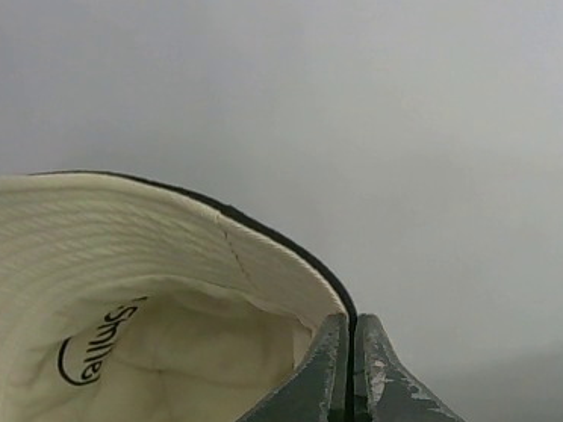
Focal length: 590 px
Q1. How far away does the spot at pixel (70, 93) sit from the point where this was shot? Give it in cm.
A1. Estimated at 45.0 cm.

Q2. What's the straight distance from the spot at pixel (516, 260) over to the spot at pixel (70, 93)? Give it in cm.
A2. Just about 38.4 cm.

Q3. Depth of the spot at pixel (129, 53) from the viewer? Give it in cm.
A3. It's 42.1 cm away.

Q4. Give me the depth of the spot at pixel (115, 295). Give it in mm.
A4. Somewhere near 194 mm.

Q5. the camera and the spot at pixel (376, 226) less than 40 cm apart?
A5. Nope.

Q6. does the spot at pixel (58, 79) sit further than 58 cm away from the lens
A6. Nope.

